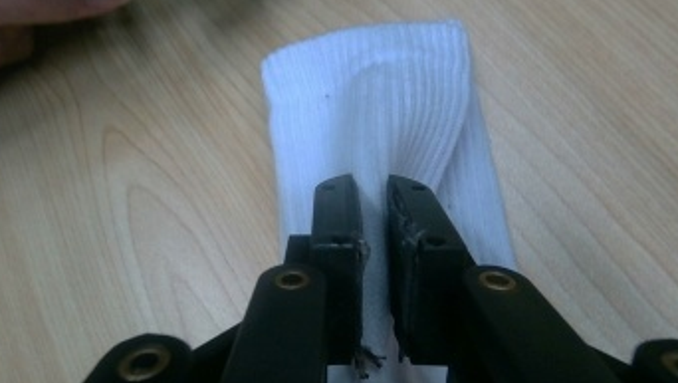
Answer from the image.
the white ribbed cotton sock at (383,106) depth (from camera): 12.6 cm
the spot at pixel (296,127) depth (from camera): 14.5 cm
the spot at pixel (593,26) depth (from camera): 15.6 cm
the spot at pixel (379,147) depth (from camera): 11.6 cm
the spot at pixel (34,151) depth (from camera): 16.7 cm
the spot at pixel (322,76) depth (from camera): 15.0 cm
